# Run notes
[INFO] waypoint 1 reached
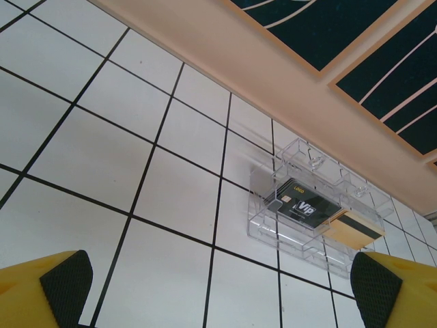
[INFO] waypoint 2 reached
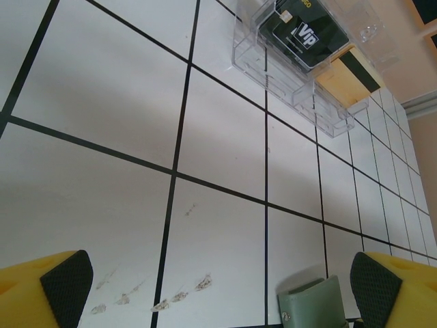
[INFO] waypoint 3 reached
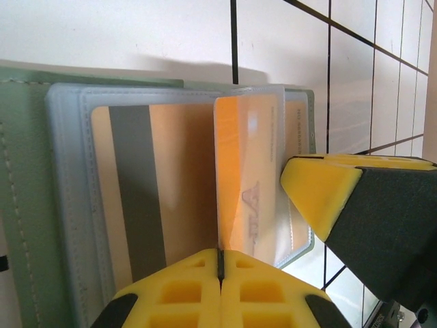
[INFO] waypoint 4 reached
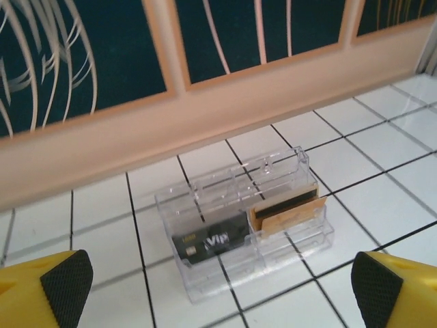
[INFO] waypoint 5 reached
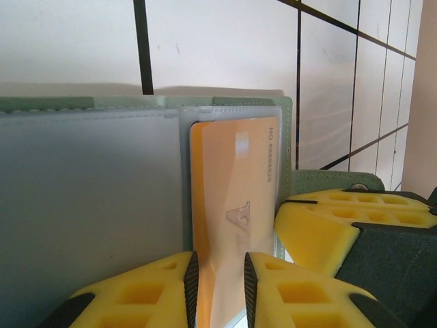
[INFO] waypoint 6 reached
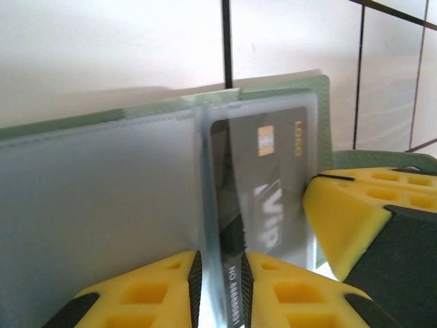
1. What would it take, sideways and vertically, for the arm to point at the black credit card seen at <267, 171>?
1.8 cm to the right, 2.2 cm up
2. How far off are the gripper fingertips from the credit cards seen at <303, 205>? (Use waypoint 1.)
~27.9 cm
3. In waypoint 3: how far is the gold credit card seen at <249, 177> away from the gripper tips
~3.3 cm
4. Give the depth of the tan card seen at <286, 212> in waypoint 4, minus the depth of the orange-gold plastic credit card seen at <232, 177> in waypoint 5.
21.6 cm
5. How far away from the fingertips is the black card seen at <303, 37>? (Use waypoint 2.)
~26.4 cm
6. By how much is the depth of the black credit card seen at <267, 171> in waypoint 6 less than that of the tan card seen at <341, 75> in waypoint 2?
21.3 cm
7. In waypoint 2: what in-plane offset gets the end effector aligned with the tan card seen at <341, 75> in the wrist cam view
14.6 cm to the right, 2.6 cm up
